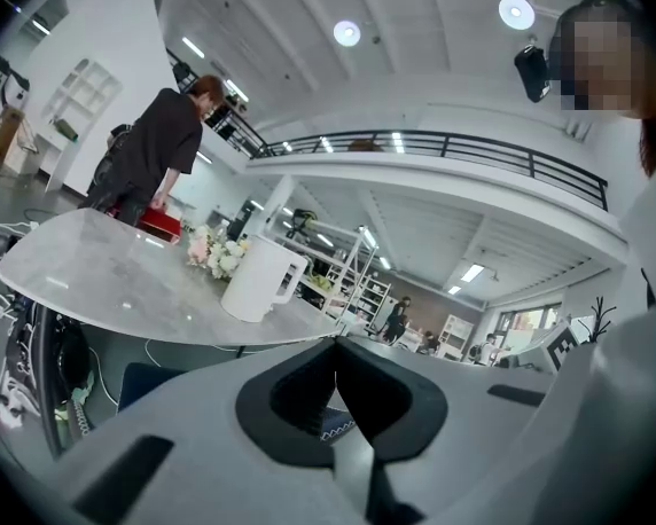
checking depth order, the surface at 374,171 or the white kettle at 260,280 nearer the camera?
white kettle at 260,280
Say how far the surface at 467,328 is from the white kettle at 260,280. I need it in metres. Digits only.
7.14
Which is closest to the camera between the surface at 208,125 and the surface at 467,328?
surface at 208,125
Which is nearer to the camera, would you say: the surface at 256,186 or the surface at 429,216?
surface at 429,216
